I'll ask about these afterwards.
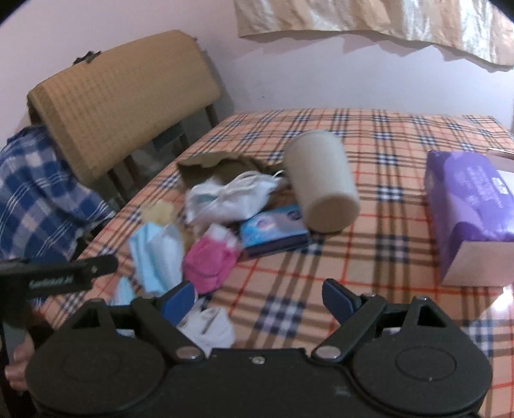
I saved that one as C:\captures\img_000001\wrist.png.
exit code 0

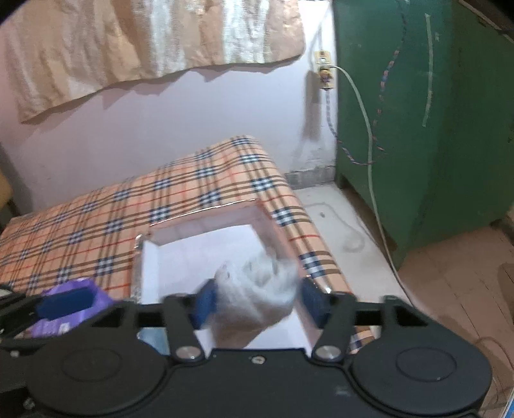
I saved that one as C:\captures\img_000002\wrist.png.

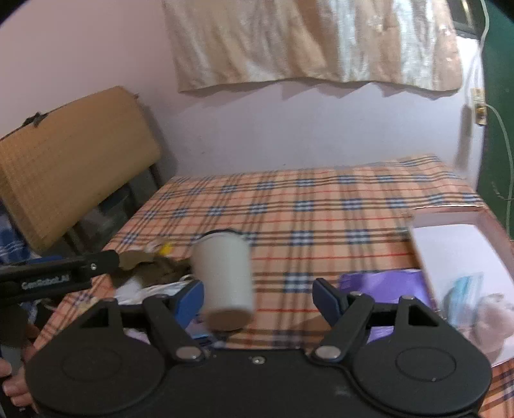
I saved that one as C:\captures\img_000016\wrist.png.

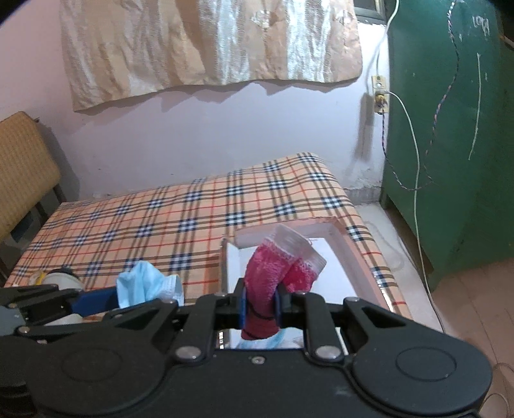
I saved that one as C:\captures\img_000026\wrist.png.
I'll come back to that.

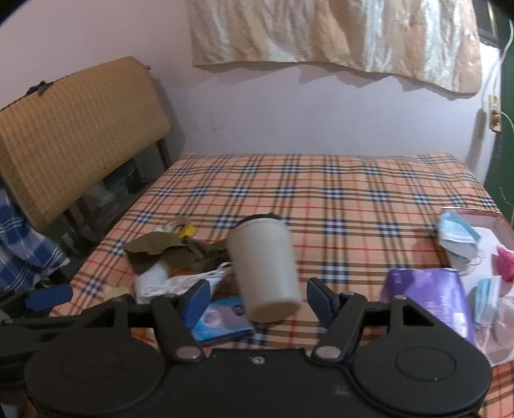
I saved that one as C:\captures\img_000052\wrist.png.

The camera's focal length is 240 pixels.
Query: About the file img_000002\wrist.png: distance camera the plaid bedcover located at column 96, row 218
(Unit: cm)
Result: 42.0 cm.
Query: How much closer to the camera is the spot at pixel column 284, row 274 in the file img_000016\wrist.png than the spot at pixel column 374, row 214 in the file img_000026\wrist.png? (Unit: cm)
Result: 74.9 cm.
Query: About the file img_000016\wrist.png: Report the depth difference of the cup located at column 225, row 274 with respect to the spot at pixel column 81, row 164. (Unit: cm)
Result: -44.3 cm.
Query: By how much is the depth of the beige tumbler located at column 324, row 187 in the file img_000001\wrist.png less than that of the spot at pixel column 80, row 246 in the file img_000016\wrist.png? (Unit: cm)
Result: 85.5 cm.
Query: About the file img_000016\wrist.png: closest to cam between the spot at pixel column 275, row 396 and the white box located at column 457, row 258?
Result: The spot at pixel column 275, row 396.
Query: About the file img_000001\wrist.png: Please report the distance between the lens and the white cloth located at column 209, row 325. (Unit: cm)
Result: 19.5 cm.
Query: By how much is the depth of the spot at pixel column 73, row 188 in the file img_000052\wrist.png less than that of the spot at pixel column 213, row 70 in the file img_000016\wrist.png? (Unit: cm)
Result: 22.5 cm.
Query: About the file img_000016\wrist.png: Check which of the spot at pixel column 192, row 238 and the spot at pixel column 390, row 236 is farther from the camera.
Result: The spot at pixel column 192, row 238.
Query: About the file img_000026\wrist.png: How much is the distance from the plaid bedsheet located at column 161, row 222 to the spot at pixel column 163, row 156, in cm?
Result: 67.0 cm.
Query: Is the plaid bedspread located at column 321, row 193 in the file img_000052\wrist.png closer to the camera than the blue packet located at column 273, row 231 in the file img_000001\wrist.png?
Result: No.
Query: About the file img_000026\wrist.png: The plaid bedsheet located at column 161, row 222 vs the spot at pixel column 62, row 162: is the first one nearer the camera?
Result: Yes.
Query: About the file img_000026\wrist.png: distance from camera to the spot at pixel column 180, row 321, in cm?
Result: 8.2 cm.
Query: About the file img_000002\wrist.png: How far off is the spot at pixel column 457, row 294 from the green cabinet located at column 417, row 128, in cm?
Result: 61.1 cm.
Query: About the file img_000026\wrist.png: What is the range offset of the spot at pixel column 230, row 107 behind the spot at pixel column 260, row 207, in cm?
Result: 42.0 cm.
